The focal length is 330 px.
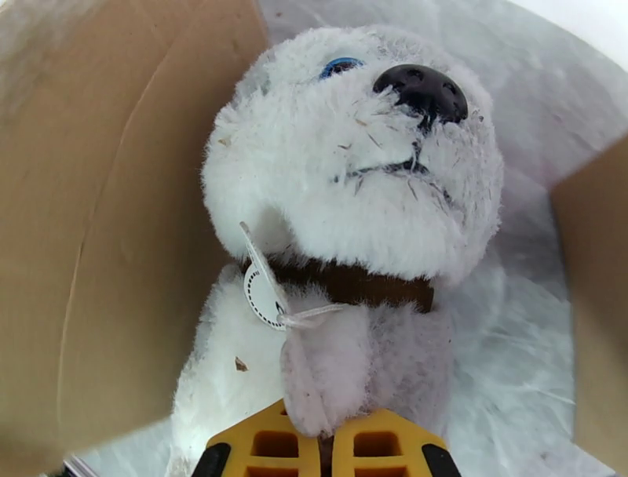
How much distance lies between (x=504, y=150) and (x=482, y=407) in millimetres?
205

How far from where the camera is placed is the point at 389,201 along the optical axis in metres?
0.080

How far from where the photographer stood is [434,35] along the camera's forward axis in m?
0.263

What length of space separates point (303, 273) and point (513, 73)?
0.297m

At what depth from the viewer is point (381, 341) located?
0.086m

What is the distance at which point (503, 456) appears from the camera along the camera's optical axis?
0.624 ft

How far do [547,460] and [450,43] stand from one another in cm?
39.8

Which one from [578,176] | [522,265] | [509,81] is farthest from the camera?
[509,81]

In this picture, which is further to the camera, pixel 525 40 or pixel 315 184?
pixel 525 40

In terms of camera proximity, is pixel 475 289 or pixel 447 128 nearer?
pixel 447 128

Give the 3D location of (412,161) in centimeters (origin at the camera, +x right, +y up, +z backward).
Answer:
(2.3, 2.0, -8.1)

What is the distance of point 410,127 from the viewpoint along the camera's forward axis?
0.081m

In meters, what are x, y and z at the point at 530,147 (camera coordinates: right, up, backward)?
(0.177, 0.079, -0.233)

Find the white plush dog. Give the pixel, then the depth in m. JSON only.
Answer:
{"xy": [352, 173], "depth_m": 0.082}

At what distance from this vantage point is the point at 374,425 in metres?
0.069

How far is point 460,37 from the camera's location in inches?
10.23

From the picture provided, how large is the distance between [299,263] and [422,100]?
0.057 m

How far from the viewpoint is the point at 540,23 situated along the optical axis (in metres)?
0.253
